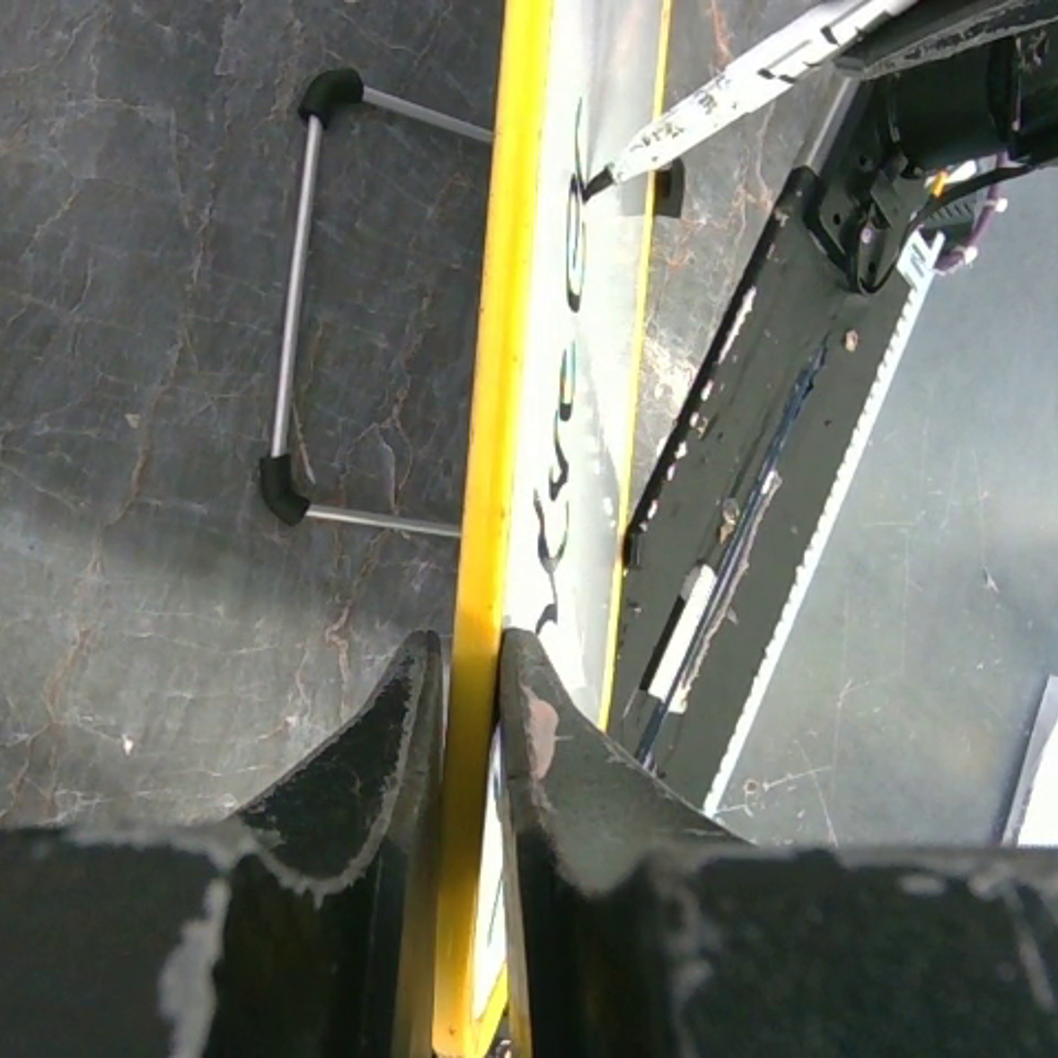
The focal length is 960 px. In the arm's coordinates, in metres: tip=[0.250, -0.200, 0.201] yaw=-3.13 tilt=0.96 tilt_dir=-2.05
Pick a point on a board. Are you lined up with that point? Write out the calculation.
Board: at (534, 358)
Going straight down, the gripper lands at: (141, 554)
Error right in the picture ≈ 0.006 m
Error up in the picture ≈ 0.044 m
Picture right, in the arm's axes = (cos(yaw), sin(yaw)) = (cos(-3.13), sin(-3.13)) = (-1.000, -0.012)
Picture up, in the arm's axes = (-sin(yaw), cos(yaw)) = (0.012, -1.000)
Move = error right × picture right + error up × picture up = 0.006 × (-1.000, -0.012) + 0.044 × (0.012, -1.000) = (-0.005, -0.044) m
Goal = tip + move = (0.250, -0.200) + (-0.005, -0.044) = (0.245, -0.244) m
Distance to move = √((-0.005)² + (-0.044)²) = 0.044 m
Lined up (within 0.02 m)? 0.044 ≥ 0.02, so no
